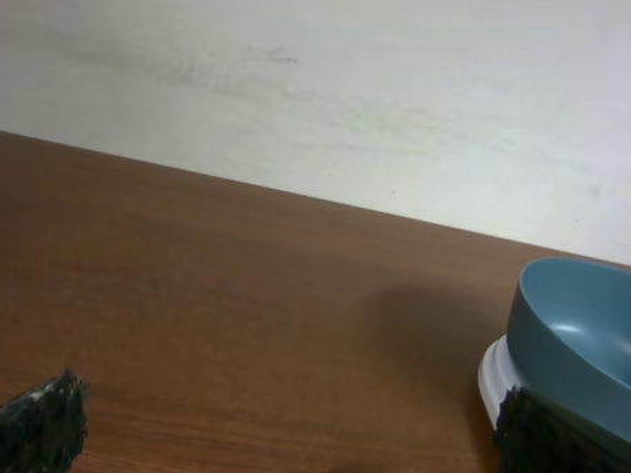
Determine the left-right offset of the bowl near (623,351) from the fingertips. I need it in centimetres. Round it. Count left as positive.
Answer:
-27
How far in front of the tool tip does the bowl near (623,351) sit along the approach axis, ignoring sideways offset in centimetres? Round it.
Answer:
22
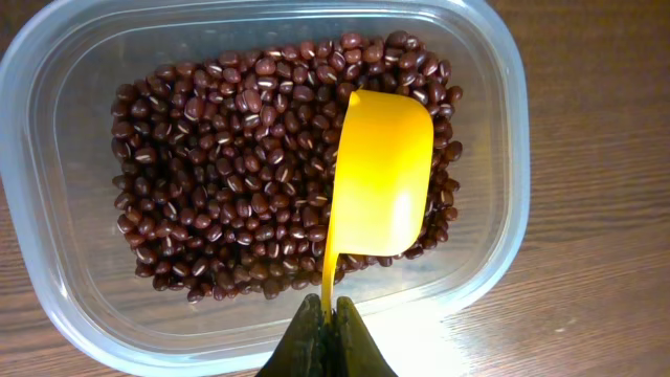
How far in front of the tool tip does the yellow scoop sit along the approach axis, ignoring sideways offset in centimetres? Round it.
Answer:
3
